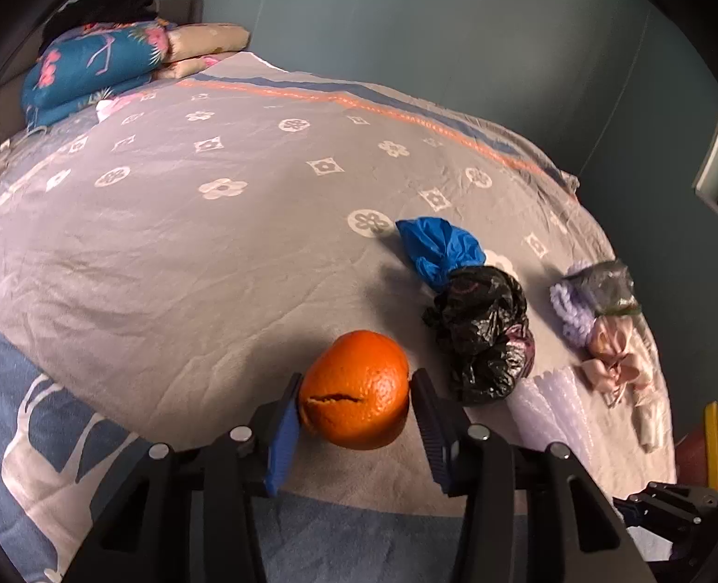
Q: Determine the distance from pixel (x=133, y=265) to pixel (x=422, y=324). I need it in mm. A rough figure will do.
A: 208
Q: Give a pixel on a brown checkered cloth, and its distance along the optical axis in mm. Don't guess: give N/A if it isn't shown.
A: N/A
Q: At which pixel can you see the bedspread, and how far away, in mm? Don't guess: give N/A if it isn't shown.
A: (x=196, y=253), 179 millimetres
